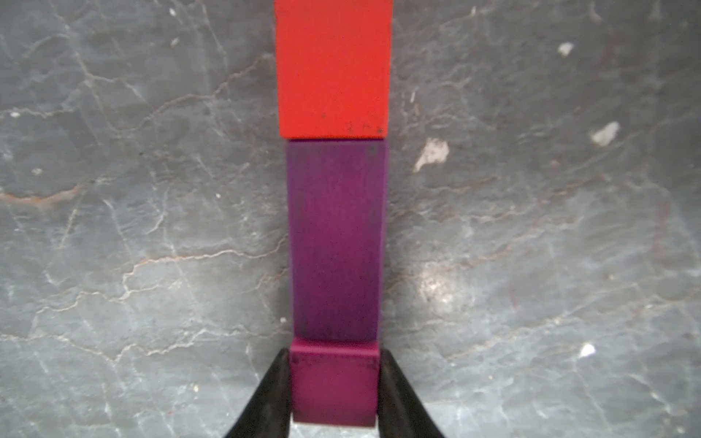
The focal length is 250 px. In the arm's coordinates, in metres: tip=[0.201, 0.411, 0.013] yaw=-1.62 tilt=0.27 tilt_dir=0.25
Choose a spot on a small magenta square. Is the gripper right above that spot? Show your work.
Small magenta square: pixel (334, 374)
Where the gripper would land: (341, 359)
Offset right in the picture: about -0.001 m
Offset up in the picture: about 0.008 m (measured parallel to the ground, though from here the point appears below the landing spot)
Picture right, in the arm's axes = (cos(yaw), sin(yaw)) = (cos(-1.62), sin(-1.62)) = (-0.049, -0.999)
Picture up, in the arm's axes = (-sin(yaw), cos(yaw)) = (0.999, -0.049)
Move = offset right * picture right + offset up * picture up = -0.001 * (-0.049, -0.999) + 0.008 * (0.999, -0.049) = (0.008, 0.001) m
New position = tip + move = (0.201, 0.411) + (0.008, 0.001) = (0.209, 0.412) m
Distance to move = sqrt(0.008^2 + 0.001^2) = 0.008 m
Lined up (within 0.02 m)? 0.008 < 0.02, so yes
